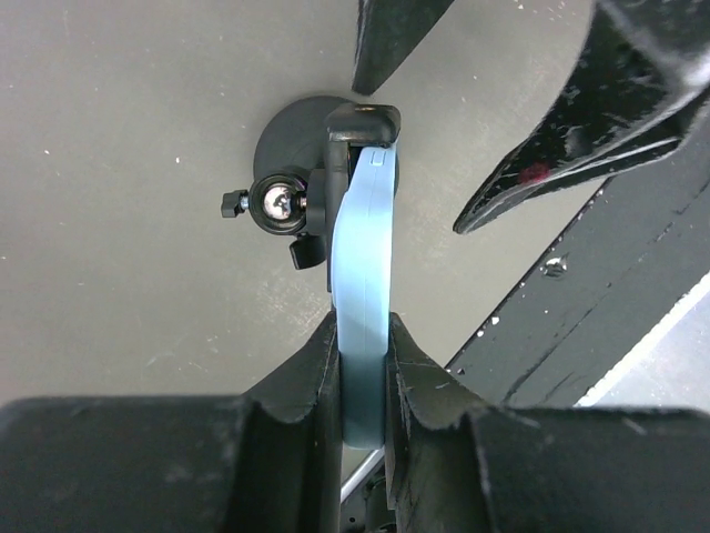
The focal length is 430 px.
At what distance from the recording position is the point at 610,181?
338mm

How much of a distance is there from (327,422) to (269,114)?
0.301 m

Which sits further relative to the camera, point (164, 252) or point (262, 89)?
point (164, 252)

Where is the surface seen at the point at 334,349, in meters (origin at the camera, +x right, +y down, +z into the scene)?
(-0.007, 0.020, 0.108)

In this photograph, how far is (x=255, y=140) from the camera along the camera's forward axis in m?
0.338

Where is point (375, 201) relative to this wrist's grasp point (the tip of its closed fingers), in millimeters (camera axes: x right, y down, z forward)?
(3, -35, -46)

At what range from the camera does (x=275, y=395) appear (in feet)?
0.258

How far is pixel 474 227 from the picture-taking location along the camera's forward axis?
0.554 ft

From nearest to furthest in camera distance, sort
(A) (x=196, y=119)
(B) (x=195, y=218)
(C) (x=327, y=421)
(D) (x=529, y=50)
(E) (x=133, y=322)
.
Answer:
(C) (x=327, y=421) < (D) (x=529, y=50) < (A) (x=196, y=119) < (B) (x=195, y=218) < (E) (x=133, y=322)

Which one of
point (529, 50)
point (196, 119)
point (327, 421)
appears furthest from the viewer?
point (196, 119)

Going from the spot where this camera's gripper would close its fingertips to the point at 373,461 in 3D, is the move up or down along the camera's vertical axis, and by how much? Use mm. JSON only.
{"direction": "down", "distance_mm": 170}

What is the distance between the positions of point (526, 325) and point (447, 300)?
7.2cm

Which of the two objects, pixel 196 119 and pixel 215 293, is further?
pixel 215 293

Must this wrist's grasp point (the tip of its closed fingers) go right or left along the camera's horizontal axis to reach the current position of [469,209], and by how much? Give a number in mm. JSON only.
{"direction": "right", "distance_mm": 40}

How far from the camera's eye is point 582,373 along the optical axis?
0.379 m

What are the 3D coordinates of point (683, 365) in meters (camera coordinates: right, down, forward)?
(0.284, 0.087, 0.377)

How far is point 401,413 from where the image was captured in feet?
0.216

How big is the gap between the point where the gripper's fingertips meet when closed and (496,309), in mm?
252

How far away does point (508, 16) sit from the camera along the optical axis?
0.308m

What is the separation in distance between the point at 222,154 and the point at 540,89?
0.249m

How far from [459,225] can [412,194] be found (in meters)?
0.178

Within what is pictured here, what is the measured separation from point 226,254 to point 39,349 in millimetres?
205

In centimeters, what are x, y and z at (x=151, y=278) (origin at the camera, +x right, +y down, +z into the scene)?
(-18.1, 0.9, 37.3)

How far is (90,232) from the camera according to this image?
0.363 metres

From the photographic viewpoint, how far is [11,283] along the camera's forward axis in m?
0.377

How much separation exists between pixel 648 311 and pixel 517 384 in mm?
125

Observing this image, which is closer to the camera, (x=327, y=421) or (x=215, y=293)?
(x=327, y=421)
